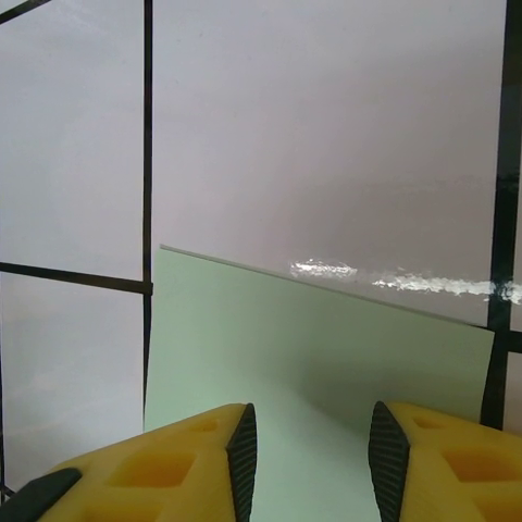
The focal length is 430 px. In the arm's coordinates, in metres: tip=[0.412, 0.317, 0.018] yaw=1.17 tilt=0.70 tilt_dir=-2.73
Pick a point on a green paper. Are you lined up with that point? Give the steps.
Green paper: at (307, 352)
Where the gripper would land if lowered straight down: (334, 414)
Error right in the image: about -0.007 m
Error up in the image: about 0.013 m
Image right, in the arm's axes = (cos(yaw), sin(yaw)) = (cos(1.17), sin(1.17)) = (0.390, 0.921)
Image up, in the arm's axes = (-sin(yaw), cos(yaw)) = (-0.921, 0.390)
Move = error right * image right + error up * image up = -0.007 * (0.390, 0.921) + 0.013 * (-0.921, 0.390) = (-0.015, -0.001) m
Goal = tip + move = (0.412, 0.317) + (-0.015, -0.001) = (0.397, 0.316) m
Length of the move = sqrt((-0.015)^2 + (-0.001)^2) = 0.015 m
Lined up (within 0.02 m)? 0.015 < 0.02, so yes
